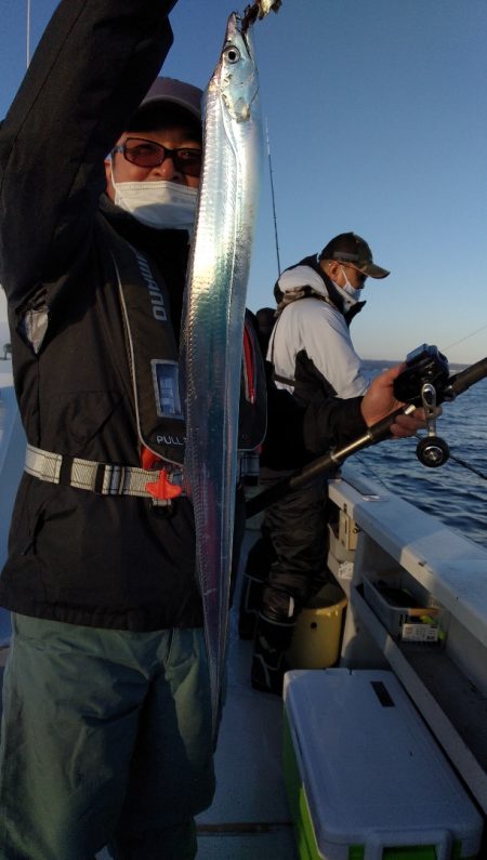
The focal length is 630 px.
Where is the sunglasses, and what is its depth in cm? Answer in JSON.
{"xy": [159, 155], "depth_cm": 95.4}
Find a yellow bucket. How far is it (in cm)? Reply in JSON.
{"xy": [318, 631], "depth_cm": 175.5}
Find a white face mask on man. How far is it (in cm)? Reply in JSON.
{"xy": [158, 202], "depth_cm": 92.9}
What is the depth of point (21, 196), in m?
0.72
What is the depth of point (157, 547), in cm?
88.1
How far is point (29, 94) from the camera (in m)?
0.72
